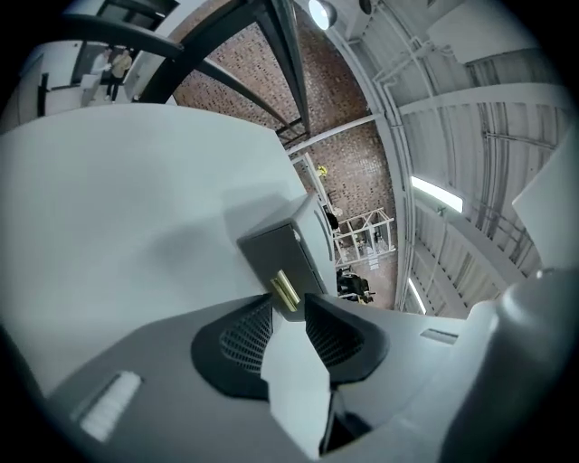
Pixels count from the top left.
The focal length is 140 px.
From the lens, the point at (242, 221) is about 14.7 cm away.
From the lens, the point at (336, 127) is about 231.2 cm away.
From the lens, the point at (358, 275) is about 418.2 cm away.
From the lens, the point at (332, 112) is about 217.1 cm away.
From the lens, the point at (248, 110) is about 225.8 cm away.
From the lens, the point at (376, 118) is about 202.6 cm away.
